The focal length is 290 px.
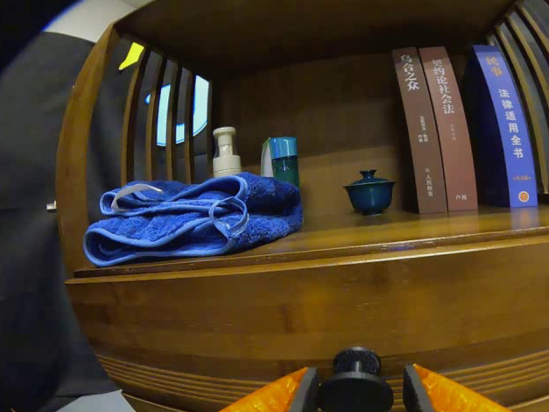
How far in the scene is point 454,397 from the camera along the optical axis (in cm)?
7.3

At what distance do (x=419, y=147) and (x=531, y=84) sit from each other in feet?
0.72

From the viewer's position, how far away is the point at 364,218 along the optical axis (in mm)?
325

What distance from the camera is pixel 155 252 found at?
208 mm

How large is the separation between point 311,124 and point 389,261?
0.43 m

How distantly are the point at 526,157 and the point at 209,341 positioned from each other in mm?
385

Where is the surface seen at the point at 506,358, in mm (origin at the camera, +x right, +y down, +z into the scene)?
(133, 101, 104)

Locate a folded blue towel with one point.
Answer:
[192,221]

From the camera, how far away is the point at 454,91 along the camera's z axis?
0.28 m

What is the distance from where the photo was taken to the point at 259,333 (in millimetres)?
154

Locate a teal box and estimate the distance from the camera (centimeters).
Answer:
(281,159), 39.7 centimeters

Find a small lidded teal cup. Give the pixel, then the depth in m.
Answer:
(369,192), 0.367 m

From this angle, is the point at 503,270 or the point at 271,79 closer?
the point at 503,270

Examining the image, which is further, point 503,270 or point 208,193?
point 208,193

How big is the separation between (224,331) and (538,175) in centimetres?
41.7

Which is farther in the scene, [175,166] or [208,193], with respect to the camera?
[175,166]

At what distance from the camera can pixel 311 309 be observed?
0.474 ft

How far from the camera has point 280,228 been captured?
252mm

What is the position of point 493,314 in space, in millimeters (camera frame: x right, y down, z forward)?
(116, 65, 111)

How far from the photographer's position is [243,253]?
187 mm

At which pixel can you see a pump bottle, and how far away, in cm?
(226, 153), 43.7 cm

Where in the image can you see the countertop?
(458, 230)
